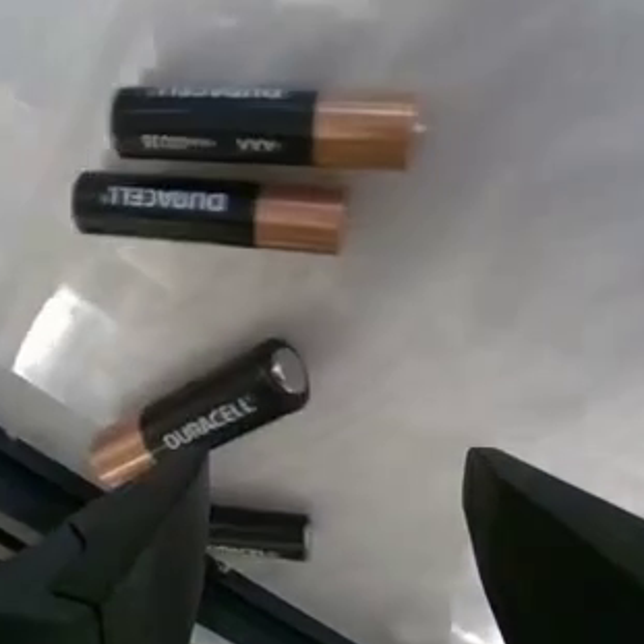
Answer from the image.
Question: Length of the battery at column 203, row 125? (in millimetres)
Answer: About 43 mm.

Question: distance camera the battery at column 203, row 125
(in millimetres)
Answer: Approximately 93 mm.

